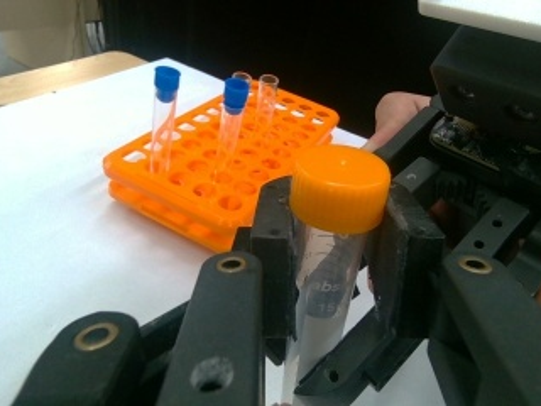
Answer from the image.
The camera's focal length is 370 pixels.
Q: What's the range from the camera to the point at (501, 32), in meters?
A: 0.100 m
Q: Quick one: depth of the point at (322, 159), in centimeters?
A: 8.7 cm
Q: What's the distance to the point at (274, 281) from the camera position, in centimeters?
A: 7.9 cm
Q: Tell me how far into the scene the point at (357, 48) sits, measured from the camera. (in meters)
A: 0.991 m
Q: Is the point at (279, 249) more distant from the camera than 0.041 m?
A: yes
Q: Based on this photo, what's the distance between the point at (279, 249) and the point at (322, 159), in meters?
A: 0.025 m
